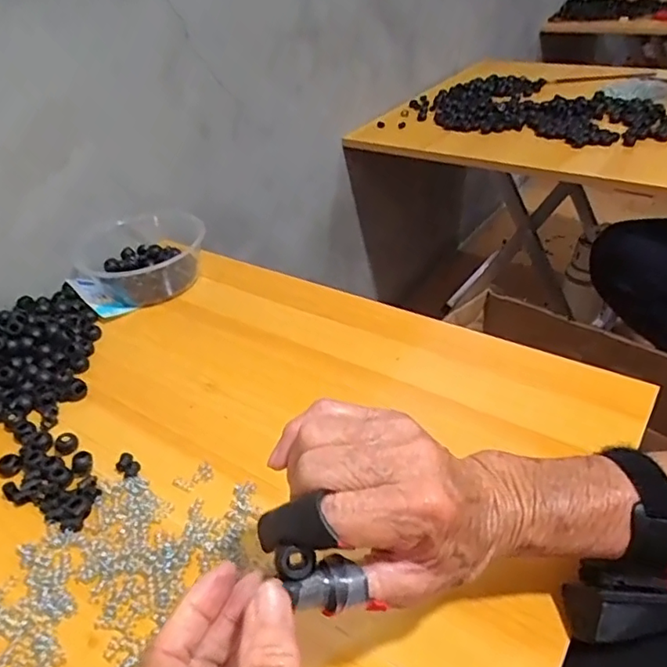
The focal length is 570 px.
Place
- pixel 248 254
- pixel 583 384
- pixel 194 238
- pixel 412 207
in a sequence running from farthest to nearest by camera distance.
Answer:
1. pixel 412 207
2. pixel 248 254
3. pixel 194 238
4. pixel 583 384

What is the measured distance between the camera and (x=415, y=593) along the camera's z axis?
0.250 metres

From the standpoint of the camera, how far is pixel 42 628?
13.68 inches

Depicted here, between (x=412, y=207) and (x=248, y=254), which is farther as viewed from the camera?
(x=412, y=207)

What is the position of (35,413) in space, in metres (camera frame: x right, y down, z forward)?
(-0.261, 0.070, 0.497)

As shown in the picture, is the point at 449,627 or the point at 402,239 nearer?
the point at 449,627

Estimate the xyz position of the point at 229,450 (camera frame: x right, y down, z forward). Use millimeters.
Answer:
(-82, 93, 450)

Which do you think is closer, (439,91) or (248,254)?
(248,254)

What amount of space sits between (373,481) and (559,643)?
0.168 meters

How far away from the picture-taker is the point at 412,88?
1300mm

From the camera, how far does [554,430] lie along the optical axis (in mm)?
435

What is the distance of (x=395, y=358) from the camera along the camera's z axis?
1.692ft

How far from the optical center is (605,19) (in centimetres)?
165.4

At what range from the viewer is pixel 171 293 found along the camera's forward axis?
647 millimetres

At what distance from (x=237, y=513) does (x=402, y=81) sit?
112.3 centimetres

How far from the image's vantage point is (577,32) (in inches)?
67.63

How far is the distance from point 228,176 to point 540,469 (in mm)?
661

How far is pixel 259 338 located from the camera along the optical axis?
0.567m

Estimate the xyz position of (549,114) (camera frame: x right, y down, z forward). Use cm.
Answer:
(37.1, -37.5, 97.1)

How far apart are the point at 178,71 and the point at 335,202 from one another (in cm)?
38.7

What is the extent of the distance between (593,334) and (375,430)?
71.5 centimetres

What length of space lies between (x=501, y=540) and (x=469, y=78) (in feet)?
3.787

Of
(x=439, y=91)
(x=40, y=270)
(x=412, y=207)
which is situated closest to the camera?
(x=40, y=270)
